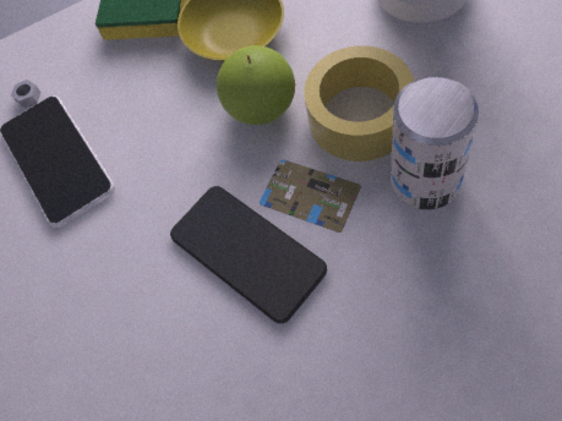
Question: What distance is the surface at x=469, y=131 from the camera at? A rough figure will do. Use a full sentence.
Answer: The z-distance from the camera to the surface at x=469, y=131 is 51cm.

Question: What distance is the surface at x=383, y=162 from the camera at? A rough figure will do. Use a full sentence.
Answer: The z-distance from the camera to the surface at x=383, y=162 is 64cm.

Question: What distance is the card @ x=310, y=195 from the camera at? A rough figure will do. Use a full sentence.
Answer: The z-distance from the camera to the card @ x=310, y=195 is 63cm.

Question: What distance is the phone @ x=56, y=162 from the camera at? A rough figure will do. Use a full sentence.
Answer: The z-distance from the camera to the phone @ x=56, y=162 is 68cm.

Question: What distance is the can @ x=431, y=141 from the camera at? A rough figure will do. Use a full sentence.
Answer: The z-distance from the camera to the can @ x=431, y=141 is 50cm.

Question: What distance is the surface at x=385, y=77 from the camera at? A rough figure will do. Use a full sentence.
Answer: The z-distance from the camera to the surface at x=385, y=77 is 65cm.

